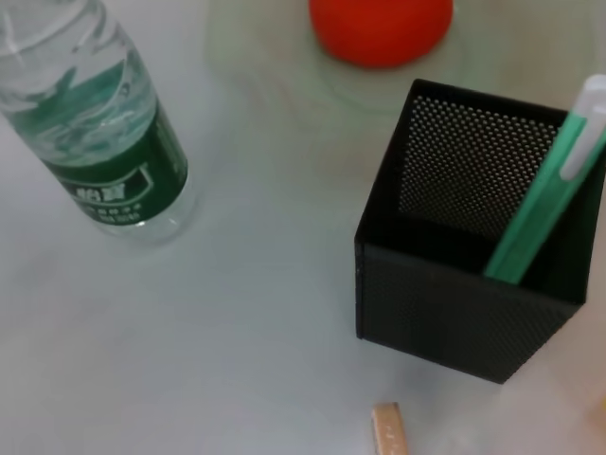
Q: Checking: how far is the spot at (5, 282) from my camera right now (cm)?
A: ~30.8 cm
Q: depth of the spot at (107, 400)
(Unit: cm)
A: ~27.4 cm
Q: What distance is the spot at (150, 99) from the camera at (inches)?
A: ~9.7 in
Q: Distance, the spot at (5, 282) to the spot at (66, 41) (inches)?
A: ~6.2 in
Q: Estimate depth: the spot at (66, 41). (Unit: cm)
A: ~20.6 cm
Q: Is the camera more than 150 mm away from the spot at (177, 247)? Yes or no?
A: Yes
